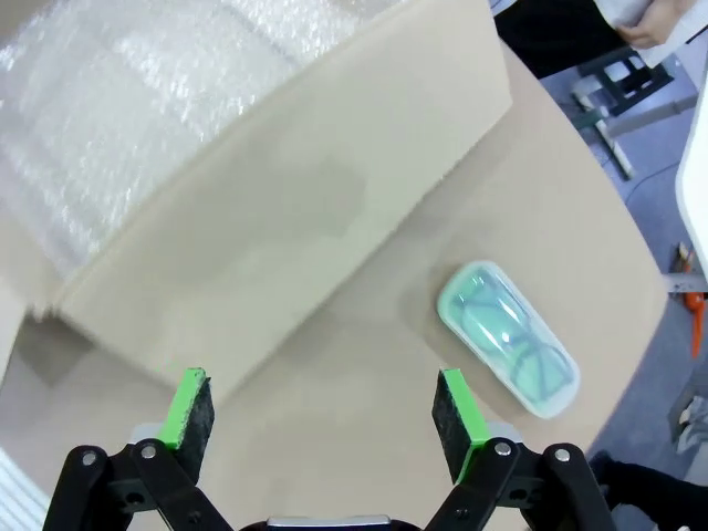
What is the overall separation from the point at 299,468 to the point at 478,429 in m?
0.218

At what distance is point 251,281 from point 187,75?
16.8 cm

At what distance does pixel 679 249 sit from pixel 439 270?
83.40 inches

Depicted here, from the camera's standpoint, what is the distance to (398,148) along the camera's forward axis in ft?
0.819

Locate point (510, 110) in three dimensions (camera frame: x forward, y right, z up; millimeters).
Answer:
(338, 147, 154)

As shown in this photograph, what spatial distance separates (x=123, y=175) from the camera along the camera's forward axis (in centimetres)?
24.2

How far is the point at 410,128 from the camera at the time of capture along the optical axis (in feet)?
0.818

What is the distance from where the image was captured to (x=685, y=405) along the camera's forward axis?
5.129 ft

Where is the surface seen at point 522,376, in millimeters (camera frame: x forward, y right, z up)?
(308, 140, -86)

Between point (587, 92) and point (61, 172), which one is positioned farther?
point (587, 92)

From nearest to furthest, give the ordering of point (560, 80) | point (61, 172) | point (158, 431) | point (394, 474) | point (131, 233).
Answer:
point (158, 431) → point (131, 233) → point (61, 172) → point (394, 474) → point (560, 80)

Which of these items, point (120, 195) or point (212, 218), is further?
point (120, 195)

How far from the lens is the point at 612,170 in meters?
1.470

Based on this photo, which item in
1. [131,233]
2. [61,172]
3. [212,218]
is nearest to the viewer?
[131,233]

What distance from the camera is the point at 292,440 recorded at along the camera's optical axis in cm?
27.6

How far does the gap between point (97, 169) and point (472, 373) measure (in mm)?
328

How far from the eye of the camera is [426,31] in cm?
22.1

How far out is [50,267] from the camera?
189mm

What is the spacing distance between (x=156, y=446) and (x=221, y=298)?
0.431 ft

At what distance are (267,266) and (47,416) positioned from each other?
21.5cm

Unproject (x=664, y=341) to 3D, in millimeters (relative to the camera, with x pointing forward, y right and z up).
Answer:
(1461, 1444, -317)

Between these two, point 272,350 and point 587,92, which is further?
point 587,92

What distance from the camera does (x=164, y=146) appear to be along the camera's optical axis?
251 millimetres
